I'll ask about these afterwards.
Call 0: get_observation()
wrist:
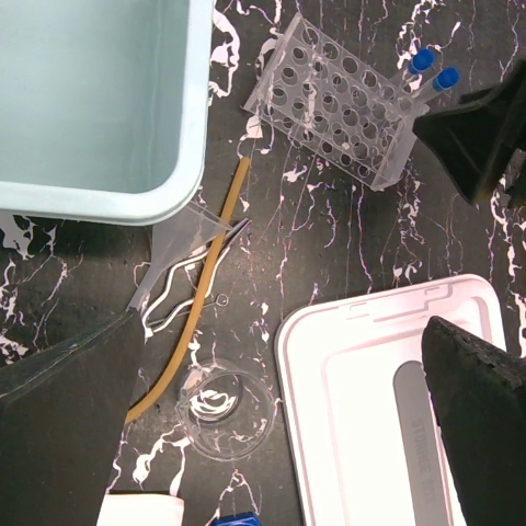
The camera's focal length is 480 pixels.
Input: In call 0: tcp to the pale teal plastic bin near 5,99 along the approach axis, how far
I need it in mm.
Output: About 208 mm along the axis.
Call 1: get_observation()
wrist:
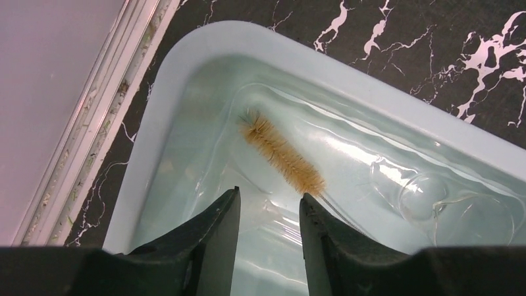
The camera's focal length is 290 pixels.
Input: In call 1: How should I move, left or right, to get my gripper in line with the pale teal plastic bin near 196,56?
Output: Confirmed: left.
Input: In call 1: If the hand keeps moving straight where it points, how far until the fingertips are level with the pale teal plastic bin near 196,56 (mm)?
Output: Roughly 12 mm ahead of the tips.
